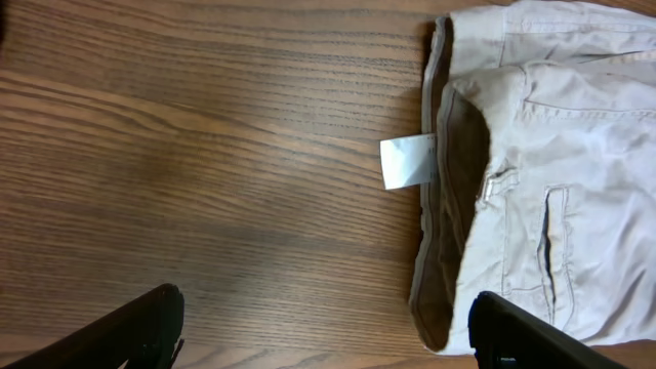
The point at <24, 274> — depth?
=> 8.0 inches
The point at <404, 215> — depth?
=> 10.1 inches
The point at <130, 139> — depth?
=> 8.1 inches
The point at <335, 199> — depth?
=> 9.5 inches
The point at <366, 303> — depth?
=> 10.2 inches
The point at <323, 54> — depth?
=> 8.8 inches
